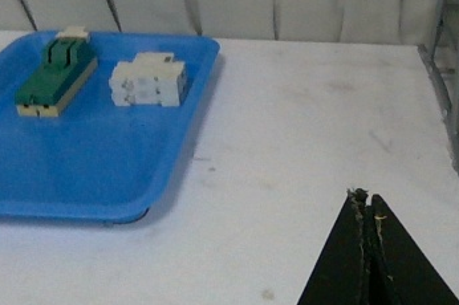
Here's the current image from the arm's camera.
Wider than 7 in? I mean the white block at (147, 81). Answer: no
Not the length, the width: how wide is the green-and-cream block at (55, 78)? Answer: around 2.0 in
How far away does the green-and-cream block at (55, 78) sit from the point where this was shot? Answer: around 22.8 in
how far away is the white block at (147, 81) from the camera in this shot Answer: around 22.8 in
